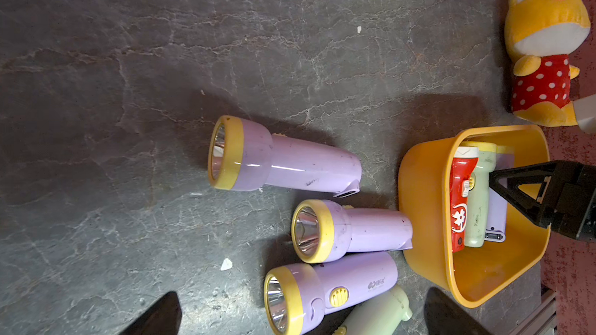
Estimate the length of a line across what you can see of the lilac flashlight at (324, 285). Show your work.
True span ≈ 11.9 cm
Endpoints: (266, 311), (390, 256)
Span in pixels = √((390 - 266)² + (311 - 256)²) = 136 px
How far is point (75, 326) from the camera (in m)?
0.144
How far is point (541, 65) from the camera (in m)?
0.367
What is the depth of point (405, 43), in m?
0.287
